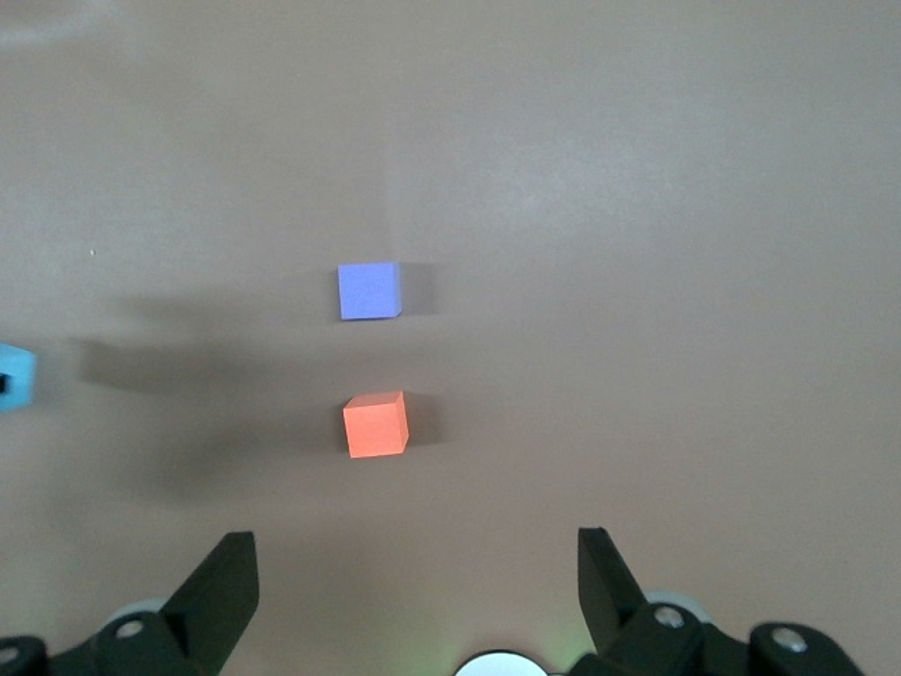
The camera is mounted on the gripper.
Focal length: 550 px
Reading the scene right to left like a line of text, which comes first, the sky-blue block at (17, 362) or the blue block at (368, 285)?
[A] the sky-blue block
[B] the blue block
B
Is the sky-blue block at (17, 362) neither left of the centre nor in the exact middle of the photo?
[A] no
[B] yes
A
